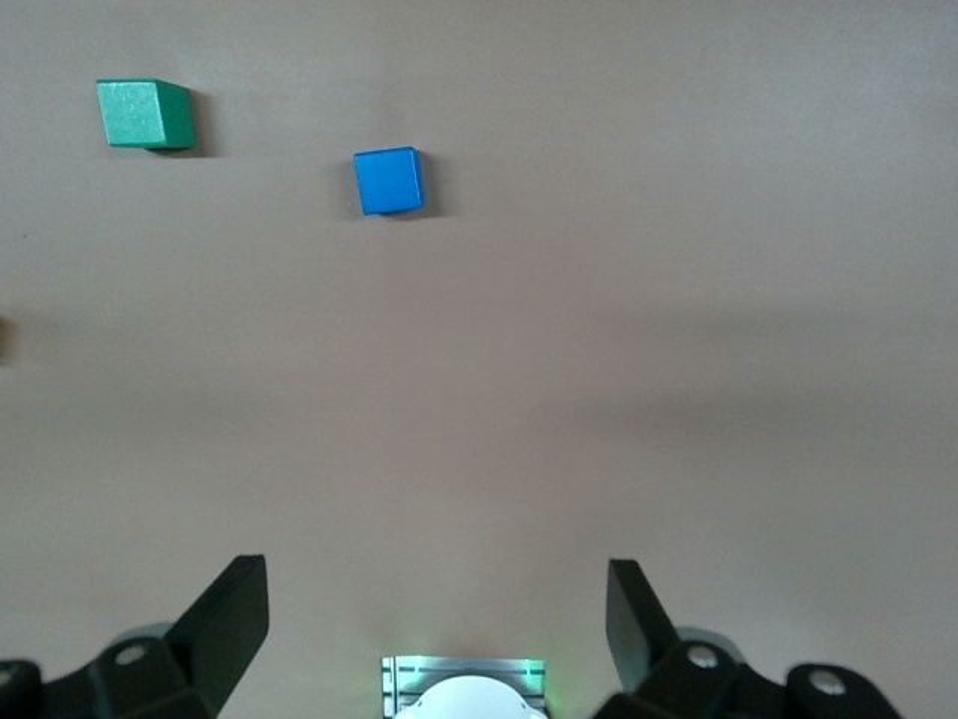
> Kindly provide the distance between the blue block at (386, 173) and the green cube at (144, 111).
A: 5.4 cm B: 10.3 cm C: 2.8 cm D: 19.9 cm
D
> How far away does the green cube at (144, 111) sit from the point where this was shot?
A: 46.0 cm B: 8.4 cm C: 26.1 cm D: 14.8 cm
A
> For a 3.5 cm opening, is the blue block at (386, 173) narrow enough?
A: Yes B: No
B
> How far from the camera would you say the blue block at (386, 173) is?
A: 83.7 cm B: 26.9 cm C: 47.4 cm
C
